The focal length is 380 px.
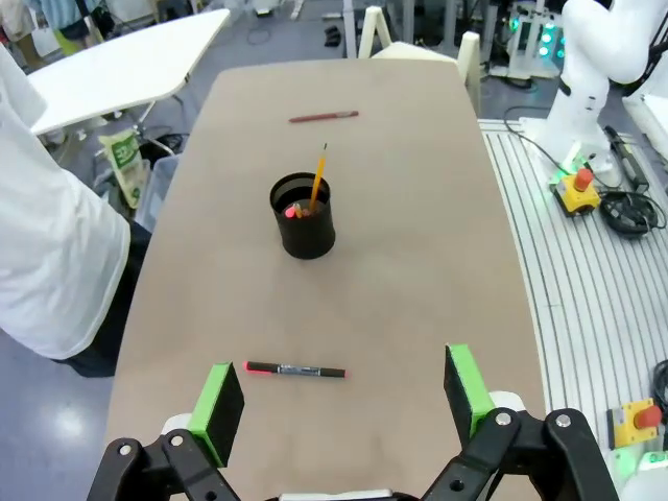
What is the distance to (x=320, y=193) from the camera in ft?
1.758

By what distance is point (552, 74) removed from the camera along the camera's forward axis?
2.334m

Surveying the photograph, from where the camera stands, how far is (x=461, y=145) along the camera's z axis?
2.199 feet

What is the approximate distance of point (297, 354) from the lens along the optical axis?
486mm

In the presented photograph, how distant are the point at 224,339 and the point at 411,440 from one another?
282 millimetres

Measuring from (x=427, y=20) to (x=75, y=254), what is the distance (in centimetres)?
272.1

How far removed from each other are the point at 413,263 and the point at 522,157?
515 millimetres

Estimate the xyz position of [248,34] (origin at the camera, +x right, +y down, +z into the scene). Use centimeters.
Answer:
(-79.5, -199.5, 289.2)

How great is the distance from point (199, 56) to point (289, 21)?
8.369ft

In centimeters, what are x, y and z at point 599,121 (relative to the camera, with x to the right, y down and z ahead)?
(185.8, -98.1, 211.3)

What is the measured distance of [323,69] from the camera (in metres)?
0.838

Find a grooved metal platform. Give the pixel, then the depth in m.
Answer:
(585, 314), 0.614 m

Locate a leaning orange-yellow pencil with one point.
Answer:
(317, 181)

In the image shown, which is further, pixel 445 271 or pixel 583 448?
pixel 445 271

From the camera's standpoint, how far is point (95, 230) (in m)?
0.619

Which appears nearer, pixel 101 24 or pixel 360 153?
pixel 360 153

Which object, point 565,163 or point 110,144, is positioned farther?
point 110,144

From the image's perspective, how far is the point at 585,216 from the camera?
73.0cm

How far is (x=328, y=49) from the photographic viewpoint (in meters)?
2.604
